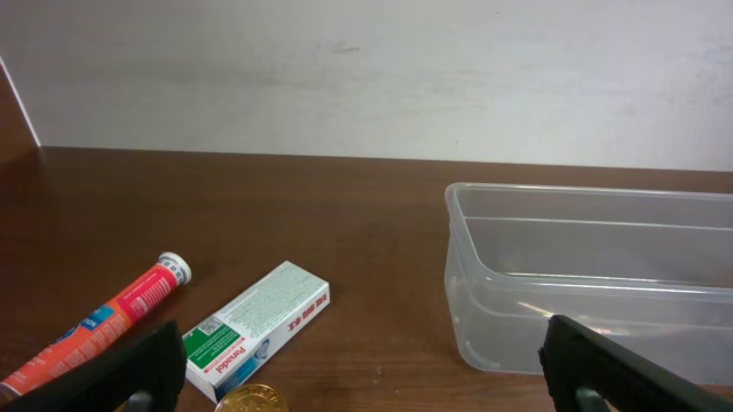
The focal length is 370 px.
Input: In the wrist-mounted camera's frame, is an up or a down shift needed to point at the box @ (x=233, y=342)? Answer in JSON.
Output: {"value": "down"}
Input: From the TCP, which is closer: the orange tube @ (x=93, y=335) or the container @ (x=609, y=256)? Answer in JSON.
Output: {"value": "orange tube"}
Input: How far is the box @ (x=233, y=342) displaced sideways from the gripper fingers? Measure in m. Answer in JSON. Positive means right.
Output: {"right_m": -0.096}
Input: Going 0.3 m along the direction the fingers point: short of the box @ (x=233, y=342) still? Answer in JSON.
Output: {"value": false}
